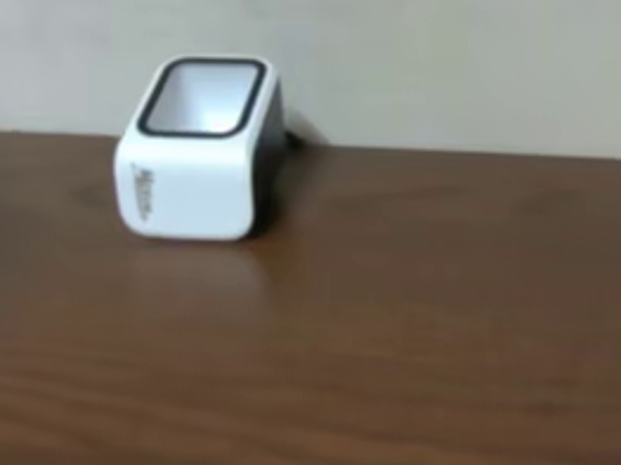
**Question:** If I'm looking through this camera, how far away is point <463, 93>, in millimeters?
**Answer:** Depth: 576 millimeters.

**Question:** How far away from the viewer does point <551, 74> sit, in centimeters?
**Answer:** 55.0 centimeters.

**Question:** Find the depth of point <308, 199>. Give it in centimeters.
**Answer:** I'd estimate 55.3 centimeters.

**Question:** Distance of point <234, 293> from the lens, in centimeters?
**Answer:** Close to 45.6 centimeters.

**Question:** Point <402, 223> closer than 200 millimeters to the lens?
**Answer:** nope

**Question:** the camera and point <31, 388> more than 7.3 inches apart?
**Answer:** yep

